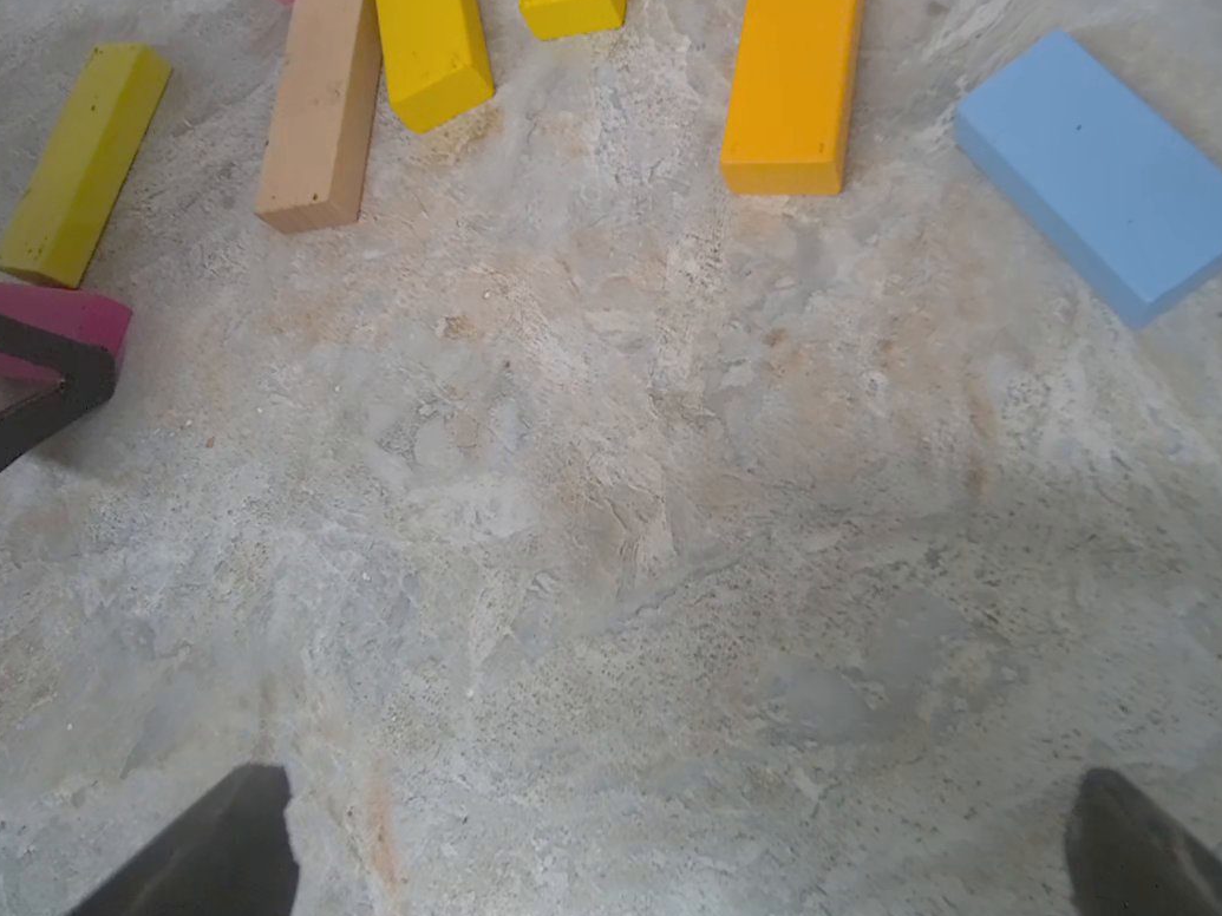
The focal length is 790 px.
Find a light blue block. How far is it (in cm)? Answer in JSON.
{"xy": [1109, 180], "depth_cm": 16.8}
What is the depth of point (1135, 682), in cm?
15.3
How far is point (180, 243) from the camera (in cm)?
28.2
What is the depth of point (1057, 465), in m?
0.169
